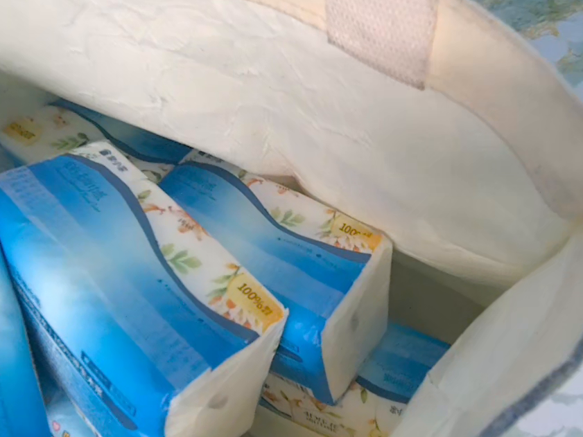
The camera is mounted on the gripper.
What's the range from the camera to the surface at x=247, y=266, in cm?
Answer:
20.4
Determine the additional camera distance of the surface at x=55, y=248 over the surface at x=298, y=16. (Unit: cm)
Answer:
4.0
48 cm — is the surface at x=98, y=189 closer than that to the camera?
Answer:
yes
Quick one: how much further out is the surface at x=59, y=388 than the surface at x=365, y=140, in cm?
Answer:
3.3
